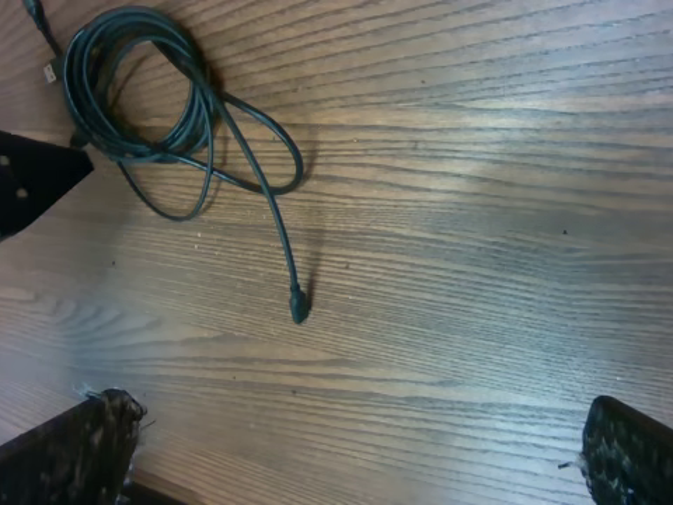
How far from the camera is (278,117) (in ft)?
0.93

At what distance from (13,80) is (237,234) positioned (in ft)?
0.84

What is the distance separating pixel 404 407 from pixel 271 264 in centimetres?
13.2

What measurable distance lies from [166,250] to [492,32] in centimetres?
28.3

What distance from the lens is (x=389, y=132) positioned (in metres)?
0.25

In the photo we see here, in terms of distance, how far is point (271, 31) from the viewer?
27.0 cm

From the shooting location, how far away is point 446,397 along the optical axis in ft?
0.93

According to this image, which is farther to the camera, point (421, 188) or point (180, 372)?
point (180, 372)

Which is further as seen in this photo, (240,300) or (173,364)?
(173,364)

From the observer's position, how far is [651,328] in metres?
0.21

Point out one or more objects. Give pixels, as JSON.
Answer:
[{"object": "cables", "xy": [146, 84]}]

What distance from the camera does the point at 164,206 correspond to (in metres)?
0.36

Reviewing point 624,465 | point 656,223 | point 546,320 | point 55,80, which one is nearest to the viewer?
point 624,465

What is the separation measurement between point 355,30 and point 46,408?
554 millimetres

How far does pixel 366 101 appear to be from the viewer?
25.3cm

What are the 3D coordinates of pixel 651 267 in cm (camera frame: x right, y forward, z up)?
(15.0, 20.6, -0.7)

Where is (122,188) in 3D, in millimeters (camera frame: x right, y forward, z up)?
(-171, 376, 51)

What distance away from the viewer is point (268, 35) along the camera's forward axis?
0.892 ft
